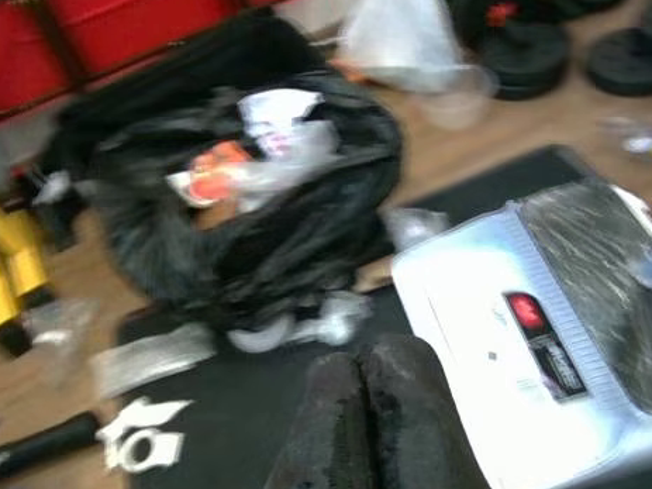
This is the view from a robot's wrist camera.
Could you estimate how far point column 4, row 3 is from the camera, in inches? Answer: 44.5 in
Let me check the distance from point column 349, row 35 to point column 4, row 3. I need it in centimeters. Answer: 71.4 cm
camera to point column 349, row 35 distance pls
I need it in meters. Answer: 1.339 m
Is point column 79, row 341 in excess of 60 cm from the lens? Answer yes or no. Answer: Yes
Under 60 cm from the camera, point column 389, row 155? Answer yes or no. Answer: No
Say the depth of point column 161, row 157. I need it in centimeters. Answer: 106.1 cm
